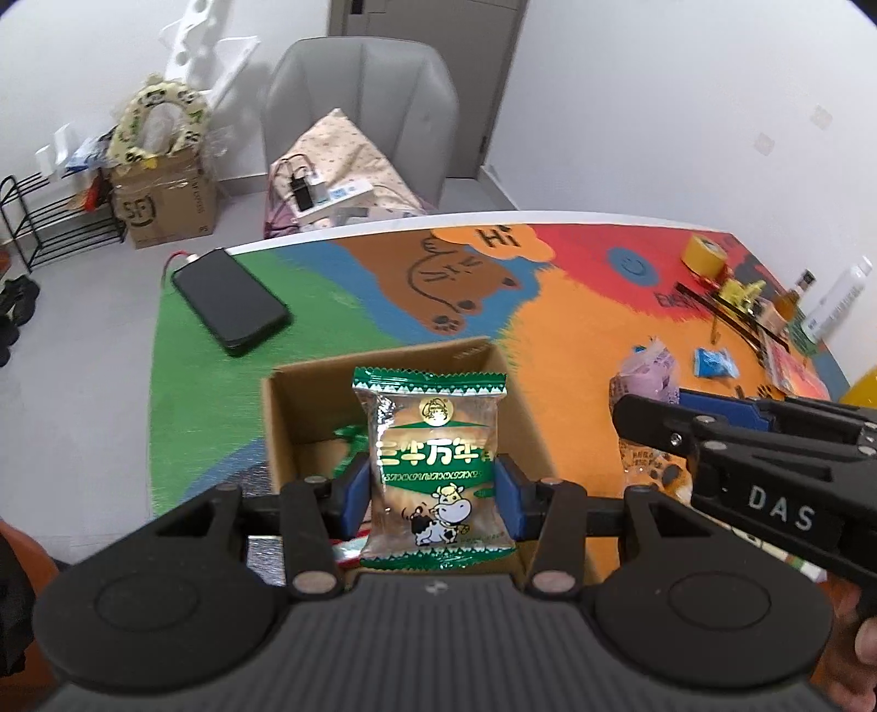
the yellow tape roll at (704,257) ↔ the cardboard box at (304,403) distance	27 inches
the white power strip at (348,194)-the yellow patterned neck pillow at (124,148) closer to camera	the white power strip
